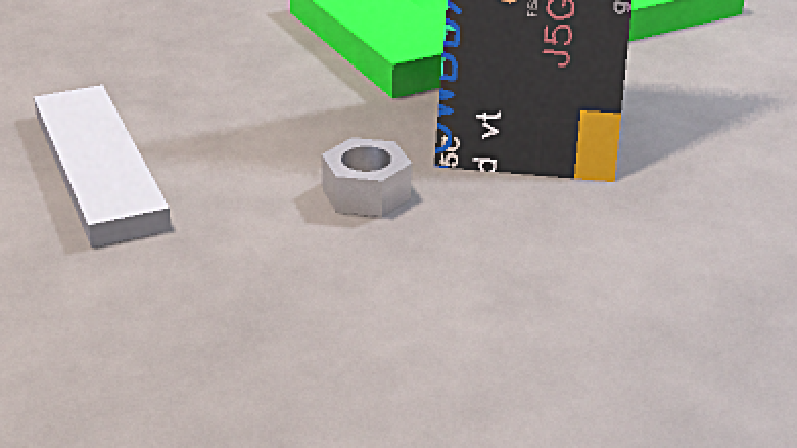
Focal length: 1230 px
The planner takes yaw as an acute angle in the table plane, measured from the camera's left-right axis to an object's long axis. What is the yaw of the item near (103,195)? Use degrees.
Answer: 66
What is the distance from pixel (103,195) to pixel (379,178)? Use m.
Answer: 0.109
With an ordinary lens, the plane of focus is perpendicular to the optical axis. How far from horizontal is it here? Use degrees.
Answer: 57
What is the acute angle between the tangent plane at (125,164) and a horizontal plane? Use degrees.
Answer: 0
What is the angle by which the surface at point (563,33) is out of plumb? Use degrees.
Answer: 23
